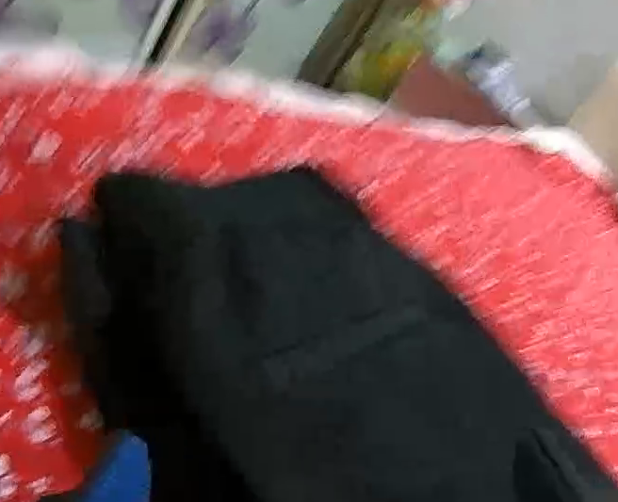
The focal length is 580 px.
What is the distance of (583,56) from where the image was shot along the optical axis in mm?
1768

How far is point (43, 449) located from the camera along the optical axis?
16.3 cm

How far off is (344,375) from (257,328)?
3.7cm

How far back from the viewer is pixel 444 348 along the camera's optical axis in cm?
25.7

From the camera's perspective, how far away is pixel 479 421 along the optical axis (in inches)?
9.01

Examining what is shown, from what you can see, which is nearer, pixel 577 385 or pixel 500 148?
pixel 577 385

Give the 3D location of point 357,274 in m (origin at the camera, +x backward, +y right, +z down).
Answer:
(-0.262, 0.022, 0.011)

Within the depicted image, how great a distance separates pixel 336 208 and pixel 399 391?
0.373ft

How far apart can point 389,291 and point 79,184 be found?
156mm

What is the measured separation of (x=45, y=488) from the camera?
0.153 m

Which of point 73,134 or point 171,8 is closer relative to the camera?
point 73,134

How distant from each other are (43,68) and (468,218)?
435mm

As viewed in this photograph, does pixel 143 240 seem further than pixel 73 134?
No

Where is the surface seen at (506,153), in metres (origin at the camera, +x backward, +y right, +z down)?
(-1.010, 0.358, -0.183)

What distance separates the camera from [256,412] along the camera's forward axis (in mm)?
174

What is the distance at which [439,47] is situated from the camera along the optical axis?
1823mm

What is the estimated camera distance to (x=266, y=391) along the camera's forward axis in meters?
0.183

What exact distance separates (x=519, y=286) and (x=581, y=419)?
16.4 centimetres

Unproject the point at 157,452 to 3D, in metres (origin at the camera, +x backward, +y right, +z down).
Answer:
(-0.169, -0.048, 0.062)

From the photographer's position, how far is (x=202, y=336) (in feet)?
0.606

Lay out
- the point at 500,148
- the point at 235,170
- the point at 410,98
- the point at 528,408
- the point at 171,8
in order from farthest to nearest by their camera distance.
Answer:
the point at 410,98
the point at 171,8
the point at 500,148
the point at 235,170
the point at 528,408

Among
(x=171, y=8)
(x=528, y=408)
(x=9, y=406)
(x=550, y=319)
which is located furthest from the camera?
(x=171, y=8)

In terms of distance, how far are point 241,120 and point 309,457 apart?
28.6cm
